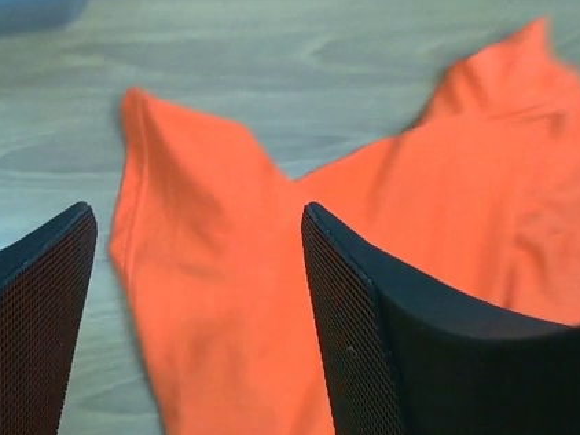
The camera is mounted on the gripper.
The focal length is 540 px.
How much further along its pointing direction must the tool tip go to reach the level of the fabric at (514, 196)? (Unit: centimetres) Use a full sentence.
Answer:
The approach depth from the fingertips to the fabric at (514, 196) is about 16.3 cm.
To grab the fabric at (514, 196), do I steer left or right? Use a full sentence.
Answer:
To line up with the fabric at (514, 196), the gripper must shift right.
